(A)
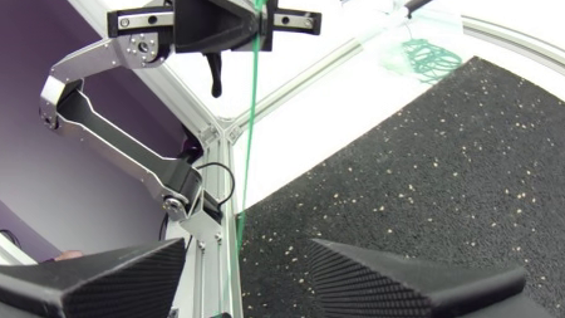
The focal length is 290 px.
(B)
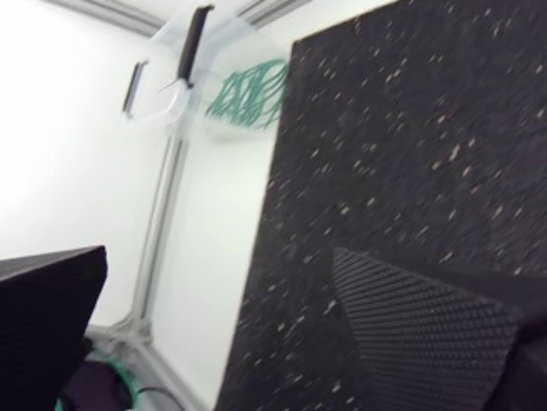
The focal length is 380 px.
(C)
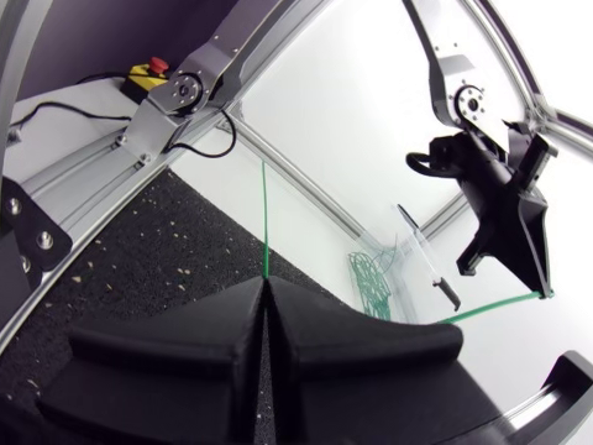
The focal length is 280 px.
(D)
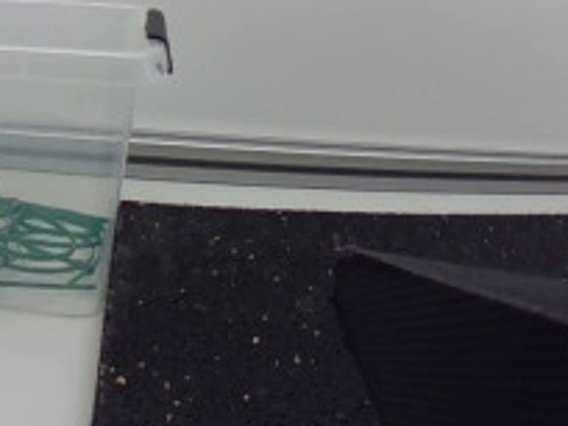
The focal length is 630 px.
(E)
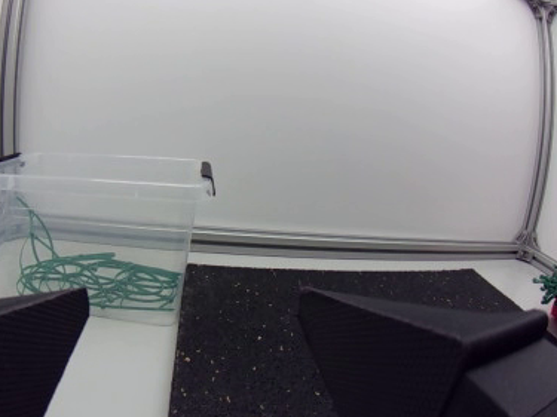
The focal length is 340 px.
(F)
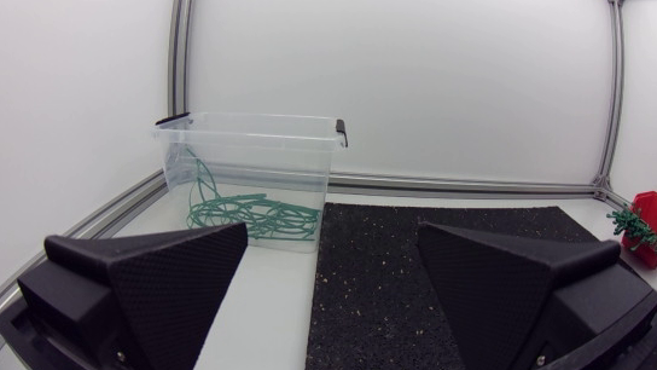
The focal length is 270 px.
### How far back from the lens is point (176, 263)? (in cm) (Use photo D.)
44.3 centimeters.

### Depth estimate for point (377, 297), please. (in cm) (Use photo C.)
51.9 centimeters.

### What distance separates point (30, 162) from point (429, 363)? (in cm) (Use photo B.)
80.6 centimeters.

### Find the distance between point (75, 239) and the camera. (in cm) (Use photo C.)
17.2 centimeters.

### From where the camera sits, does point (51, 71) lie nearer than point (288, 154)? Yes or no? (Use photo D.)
Yes.

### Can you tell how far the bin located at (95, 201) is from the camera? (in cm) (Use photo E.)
29.4 centimeters.

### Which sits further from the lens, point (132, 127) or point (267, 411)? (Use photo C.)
Point (132, 127).

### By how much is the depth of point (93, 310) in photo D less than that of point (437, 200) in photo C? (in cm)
45.2 centimeters.

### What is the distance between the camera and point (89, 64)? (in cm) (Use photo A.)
30.1 centimeters.

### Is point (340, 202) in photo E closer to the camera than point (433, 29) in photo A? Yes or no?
No.

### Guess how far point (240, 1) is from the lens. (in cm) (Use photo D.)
59.5 centimeters.

